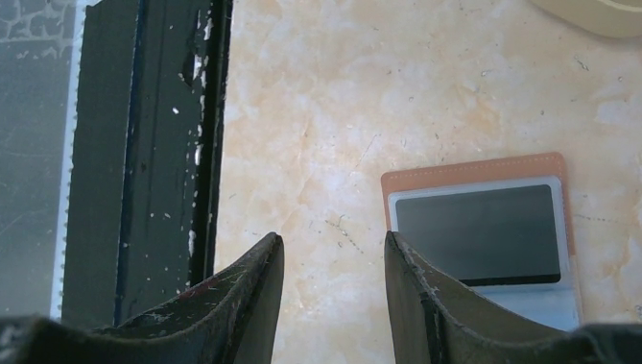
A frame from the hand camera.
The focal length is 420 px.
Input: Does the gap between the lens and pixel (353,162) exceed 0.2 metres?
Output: yes
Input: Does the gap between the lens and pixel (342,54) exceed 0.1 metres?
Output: yes
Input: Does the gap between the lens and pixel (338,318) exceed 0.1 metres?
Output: yes
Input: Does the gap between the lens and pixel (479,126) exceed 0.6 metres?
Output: no
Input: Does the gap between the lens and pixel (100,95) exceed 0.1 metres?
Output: yes
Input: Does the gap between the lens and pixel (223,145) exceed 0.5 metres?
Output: no
